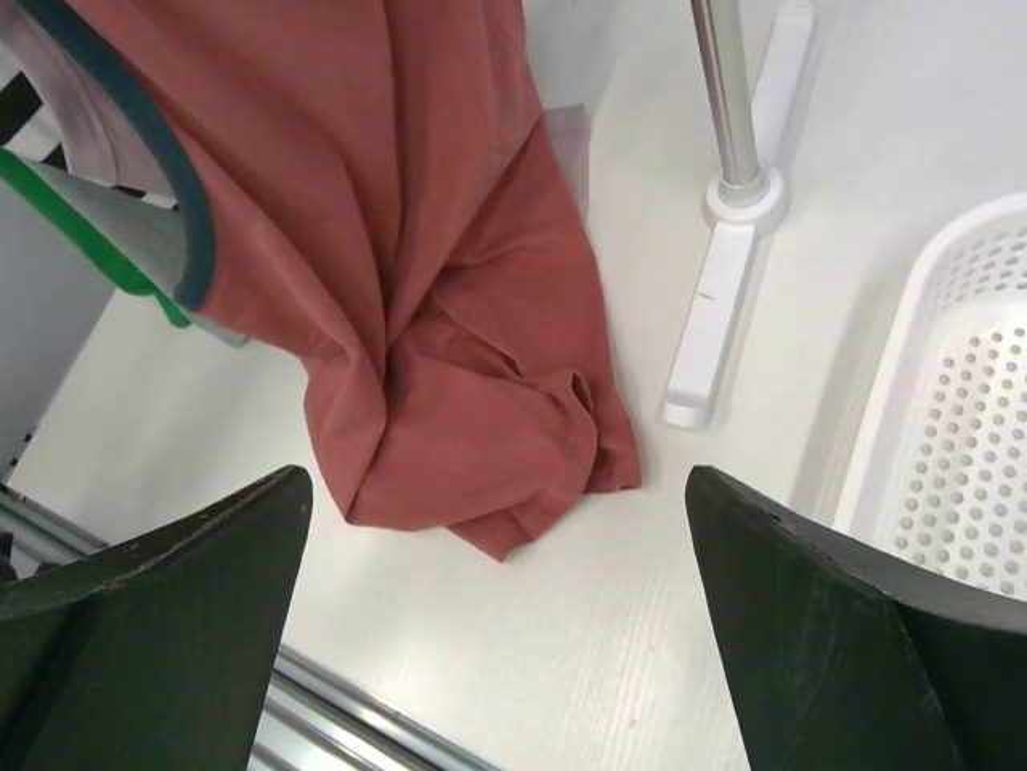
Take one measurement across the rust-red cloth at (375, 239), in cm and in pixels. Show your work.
True size ≈ 30.0 cm
Edges: (206, 314), (556, 161)
Size in the image = √((556 − 206)² + (314 − 161)²) = 382 px
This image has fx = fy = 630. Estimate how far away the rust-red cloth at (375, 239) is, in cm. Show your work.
Distance from the camera = focal length × true size ÷ size in the image = 630 × 30.0 ÷ 382 = 49.5 cm
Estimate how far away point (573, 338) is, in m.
0.485
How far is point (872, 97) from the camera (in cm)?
48.5
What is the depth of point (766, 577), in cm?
10.5
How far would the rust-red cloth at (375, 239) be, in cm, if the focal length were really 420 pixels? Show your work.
Distance from the camera = focal length × true size ÷ size in the image = 420 × 30.0 ÷ 382 = 33.0 cm
